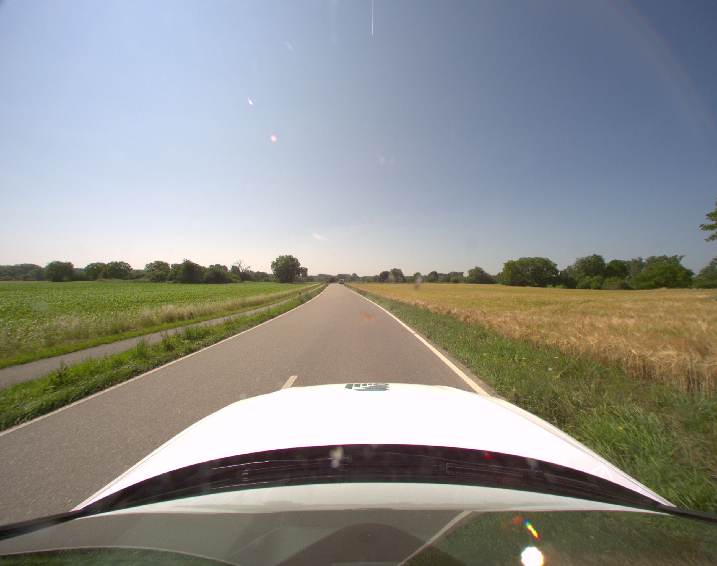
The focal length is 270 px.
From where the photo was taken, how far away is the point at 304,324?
35.5 ft

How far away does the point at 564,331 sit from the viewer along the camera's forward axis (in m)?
5.83

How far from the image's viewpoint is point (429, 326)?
8.23m

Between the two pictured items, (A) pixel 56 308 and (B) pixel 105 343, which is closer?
(B) pixel 105 343

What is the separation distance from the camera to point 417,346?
6.39 m

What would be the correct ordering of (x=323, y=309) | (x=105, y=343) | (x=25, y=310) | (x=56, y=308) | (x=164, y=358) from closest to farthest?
(x=164, y=358)
(x=105, y=343)
(x=323, y=309)
(x=25, y=310)
(x=56, y=308)

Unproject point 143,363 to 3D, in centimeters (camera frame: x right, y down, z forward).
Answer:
(-454, 166, 554)

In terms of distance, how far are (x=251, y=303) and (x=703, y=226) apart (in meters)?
37.6

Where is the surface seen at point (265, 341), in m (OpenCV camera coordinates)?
(-2.85, 1.71, 7.79)

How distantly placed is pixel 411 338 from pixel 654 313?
9056mm

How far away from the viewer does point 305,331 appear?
9.02m

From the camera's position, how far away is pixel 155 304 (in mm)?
27801

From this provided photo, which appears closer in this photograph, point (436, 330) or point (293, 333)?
point (436, 330)

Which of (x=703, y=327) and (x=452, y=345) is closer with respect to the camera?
(x=452, y=345)

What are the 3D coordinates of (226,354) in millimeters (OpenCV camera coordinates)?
(-3260, 1715, 6410)

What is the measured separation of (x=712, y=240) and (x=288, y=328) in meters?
33.7

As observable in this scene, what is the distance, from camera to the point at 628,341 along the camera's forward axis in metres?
4.52

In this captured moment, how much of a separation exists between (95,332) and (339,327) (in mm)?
8363

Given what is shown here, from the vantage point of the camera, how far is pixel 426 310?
546 inches

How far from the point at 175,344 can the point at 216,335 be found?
1.60m

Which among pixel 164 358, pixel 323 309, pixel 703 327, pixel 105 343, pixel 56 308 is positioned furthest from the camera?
pixel 56 308

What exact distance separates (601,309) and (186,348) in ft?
55.3

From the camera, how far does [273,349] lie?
6.57 meters
